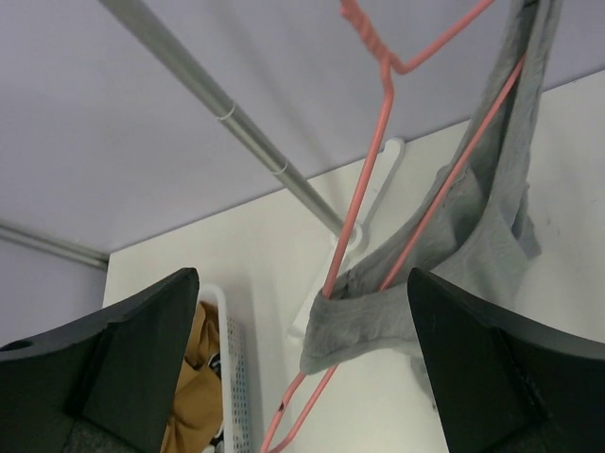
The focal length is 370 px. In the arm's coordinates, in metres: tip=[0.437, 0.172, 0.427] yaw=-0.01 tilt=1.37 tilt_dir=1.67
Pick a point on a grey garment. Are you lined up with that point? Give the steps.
Grey garment: at (477, 243)
Spot straight below the gripper: (345, 307)
Gap right in the picture ≈ 0.067 m
Gap up in the picture ≈ 0.073 m
Picture right, in the arm's axes = (cos(yaw), sin(yaw)) = (cos(-0.01), sin(-0.01)) = (1.000, -0.010)
Picture up, in the arm's axes = (-sin(yaw), cos(yaw)) = (0.010, 1.000)
Move = gap right · picture right + gap up · picture up = 0.067 · (1.000, -0.010) + 0.073 · (0.010, 1.000) = (0.068, 0.072) m
Goal = tip + move = (0.437, 0.172) + (0.068, 0.072) = (0.505, 0.244) m
Length of the move = √(0.068² + 0.072²) = 0.099 m
Lined up (within 0.02 m)? 0.099 ≥ 0.02, so no
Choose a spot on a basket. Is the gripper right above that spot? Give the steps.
Basket: at (236, 419)
Spot straight below the gripper: (345, 307)
Gap right in the picture ≈ -0.284 m
Gap up in the picture ≈ -0.051 m
Picture right, in the arm's axes = (cos(yaw), sin(yaw)) = (cos(-0.01), sin(-0.01)) = (1.000, -0.010)
Picture up, in the arm's axes = (-sin(yaw), cos(yaw)) = (0.010, 1.000)
Move = gap right · picture right + gap up · picture up = -0.284 · (1.000, -0.010) + (-0.051) · (0.010, 1.000) = (-0.285, -0.048) m
Goal = tip + move = (0.437, 0.172) + (-0.285, -0.048) = (0.152, 0.124) m
Length of the move = √((-0.285)² + (-0.048)²) = 0.289 m
Lined up (within 0.02 m)? 0.289 ≥ 0.02, so no
